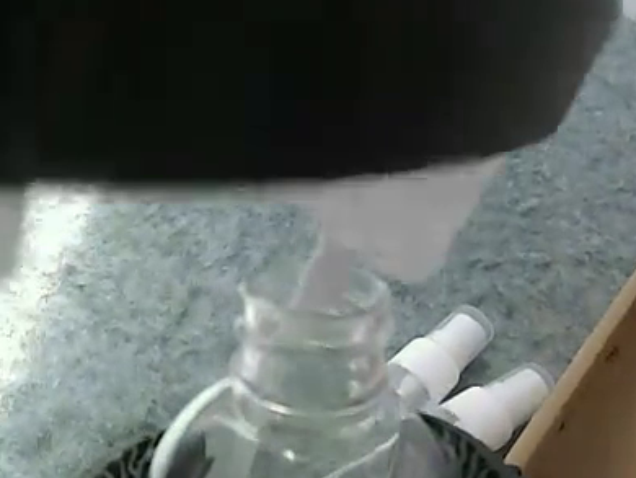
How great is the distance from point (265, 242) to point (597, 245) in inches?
5.46

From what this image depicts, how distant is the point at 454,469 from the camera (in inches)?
4.24

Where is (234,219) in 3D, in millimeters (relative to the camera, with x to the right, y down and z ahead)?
(-35, -8, 307)

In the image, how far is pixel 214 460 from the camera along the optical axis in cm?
11.1

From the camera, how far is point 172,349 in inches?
10.51

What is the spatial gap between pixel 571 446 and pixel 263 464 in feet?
0.564

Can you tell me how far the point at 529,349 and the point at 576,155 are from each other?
116 mm

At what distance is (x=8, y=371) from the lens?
0.858ft

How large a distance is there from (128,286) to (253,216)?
0.059m

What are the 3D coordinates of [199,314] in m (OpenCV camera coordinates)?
(-0.045, 0.028, 0.277)

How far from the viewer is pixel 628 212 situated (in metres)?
0.320

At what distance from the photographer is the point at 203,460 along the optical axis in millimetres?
110

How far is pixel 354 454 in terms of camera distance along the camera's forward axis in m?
0.113

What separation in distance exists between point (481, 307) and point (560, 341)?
0.032m

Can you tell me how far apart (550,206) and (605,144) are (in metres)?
0.056

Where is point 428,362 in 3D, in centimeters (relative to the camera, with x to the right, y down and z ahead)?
(3.8, 4.3, 25.1)

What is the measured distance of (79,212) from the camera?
30.8 centimetres

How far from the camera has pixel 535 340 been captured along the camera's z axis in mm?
274
